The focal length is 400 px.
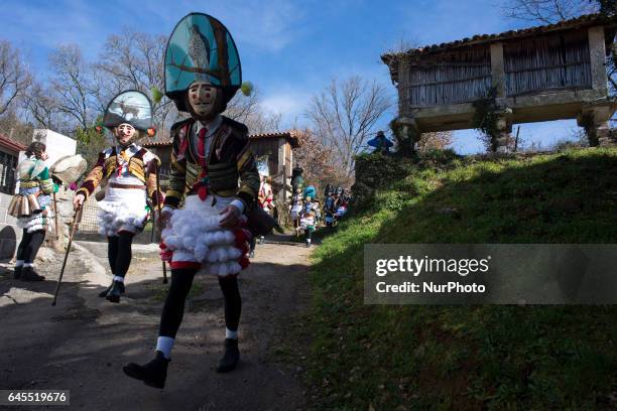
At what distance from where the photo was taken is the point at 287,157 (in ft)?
81.6

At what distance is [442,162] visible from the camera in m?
12.1

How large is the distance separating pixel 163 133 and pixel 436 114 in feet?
83.8

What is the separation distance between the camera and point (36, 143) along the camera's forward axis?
6516 millimetres

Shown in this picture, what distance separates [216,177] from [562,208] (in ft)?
14.0

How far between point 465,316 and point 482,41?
40.9 feet

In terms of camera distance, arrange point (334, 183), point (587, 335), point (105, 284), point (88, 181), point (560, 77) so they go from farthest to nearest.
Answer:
1. point (334, 183)
2. point (560, 77)
3. point (105, 284)
4. point (88, 181)
5. point (587, 335)

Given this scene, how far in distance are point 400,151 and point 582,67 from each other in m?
5.94

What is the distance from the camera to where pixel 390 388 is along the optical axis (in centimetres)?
286

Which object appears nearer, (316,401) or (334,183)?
(316,401)

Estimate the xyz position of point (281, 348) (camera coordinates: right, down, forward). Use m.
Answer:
(-0.25, 1.34, 3.79)

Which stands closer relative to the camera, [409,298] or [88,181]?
[409,298]

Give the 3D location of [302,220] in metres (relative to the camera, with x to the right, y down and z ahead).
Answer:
(-0.19, 0.51, 13.97)

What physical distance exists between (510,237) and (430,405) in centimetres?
250

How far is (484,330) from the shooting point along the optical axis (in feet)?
9.63

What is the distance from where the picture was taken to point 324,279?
21.4 feet

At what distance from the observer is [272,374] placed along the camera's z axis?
326cm

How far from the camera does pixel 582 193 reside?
547 centimetres

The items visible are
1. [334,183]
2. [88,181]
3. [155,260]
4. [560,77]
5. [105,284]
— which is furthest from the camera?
[334,183]

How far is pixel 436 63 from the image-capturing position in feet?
45.8

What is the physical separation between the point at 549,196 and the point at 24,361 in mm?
6296

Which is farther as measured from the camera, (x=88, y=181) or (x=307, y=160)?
(x=307, y=160)

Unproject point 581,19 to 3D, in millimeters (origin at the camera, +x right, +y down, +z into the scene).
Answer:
(8105, -5528, 11945)
